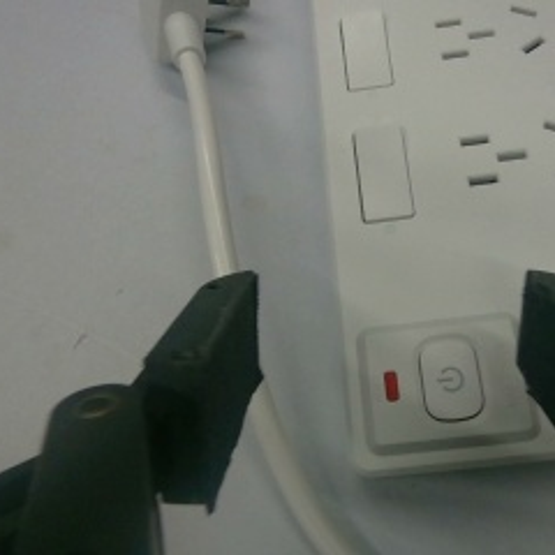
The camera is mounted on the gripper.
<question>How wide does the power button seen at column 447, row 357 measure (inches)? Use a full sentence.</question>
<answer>The breadth of the power button seen at column 447, row 357 is about 0.5 inches.</answer>
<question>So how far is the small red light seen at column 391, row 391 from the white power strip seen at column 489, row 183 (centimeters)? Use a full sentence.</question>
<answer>The segment joining the small red light seen at column 391, row 391 and the white power strip seen at column 489, row 183 has a length of 6.1 centimeters.</answer>
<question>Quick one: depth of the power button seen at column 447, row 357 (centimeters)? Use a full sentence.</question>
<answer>The z-distance from the camera to the power button seen at column 447, row 357 is 11.7 centimeters.</answer>
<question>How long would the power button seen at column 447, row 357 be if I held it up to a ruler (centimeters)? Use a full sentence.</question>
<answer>Judging from the image, the power button seen at column 447, row 357 is about 1.9 centimeters long.</answer>
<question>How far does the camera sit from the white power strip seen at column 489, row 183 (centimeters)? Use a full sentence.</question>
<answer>The white power strip seen at column 489, row 183 is at a depth of 13.4 centimeters.</answer>
